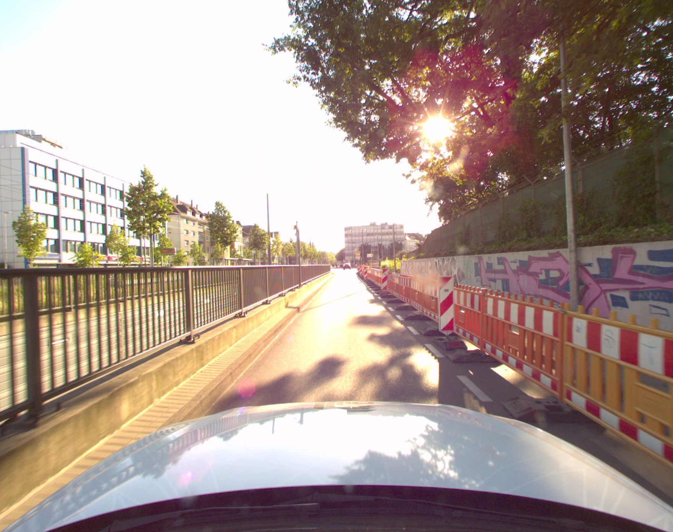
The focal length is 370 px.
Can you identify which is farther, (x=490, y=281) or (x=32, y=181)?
(x=32, y=181)

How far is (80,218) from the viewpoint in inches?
2253

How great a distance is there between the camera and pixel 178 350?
4.32 m

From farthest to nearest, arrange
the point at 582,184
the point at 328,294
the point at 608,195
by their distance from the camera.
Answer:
the point at 328,294 > the point at 582,184 > the point at 608,195

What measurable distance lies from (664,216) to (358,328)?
6.67 metres

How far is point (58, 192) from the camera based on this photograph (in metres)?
53.2

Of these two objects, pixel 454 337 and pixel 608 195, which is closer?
pixel 454 337

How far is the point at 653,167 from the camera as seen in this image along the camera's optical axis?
25.1 feet

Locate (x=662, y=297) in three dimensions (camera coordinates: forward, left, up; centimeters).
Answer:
(561, -499, -48)

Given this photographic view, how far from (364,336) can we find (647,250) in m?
5.05

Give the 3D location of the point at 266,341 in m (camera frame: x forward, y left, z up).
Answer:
(6.93, 1.31, -1.39)

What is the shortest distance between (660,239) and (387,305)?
27.5 feet

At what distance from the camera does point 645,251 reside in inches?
232

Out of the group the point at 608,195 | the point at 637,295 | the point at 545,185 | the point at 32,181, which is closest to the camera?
the point at 637,295

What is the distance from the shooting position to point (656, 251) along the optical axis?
18.6ft

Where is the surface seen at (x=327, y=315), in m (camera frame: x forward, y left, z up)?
(10.81, 0.27, -1.44)

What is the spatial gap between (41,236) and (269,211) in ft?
70.8

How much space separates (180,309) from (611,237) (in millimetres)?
7774

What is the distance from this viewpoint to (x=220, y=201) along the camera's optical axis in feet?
87.5

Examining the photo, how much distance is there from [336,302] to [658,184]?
9.99 meters

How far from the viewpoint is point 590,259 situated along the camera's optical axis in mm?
7190

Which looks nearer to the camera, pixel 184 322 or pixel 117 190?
pixel 184 322

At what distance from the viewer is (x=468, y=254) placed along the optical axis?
14893mm
